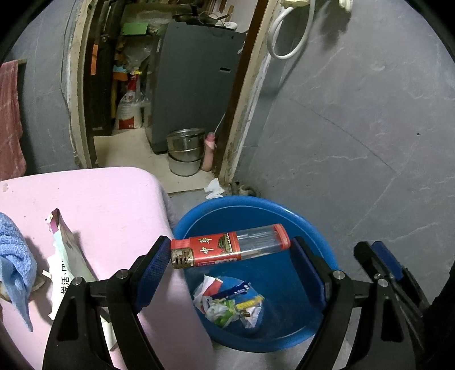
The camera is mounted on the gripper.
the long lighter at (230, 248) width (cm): 2
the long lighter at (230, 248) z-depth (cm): 11
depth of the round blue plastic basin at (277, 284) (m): 0.37
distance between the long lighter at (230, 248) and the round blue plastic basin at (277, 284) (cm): 34
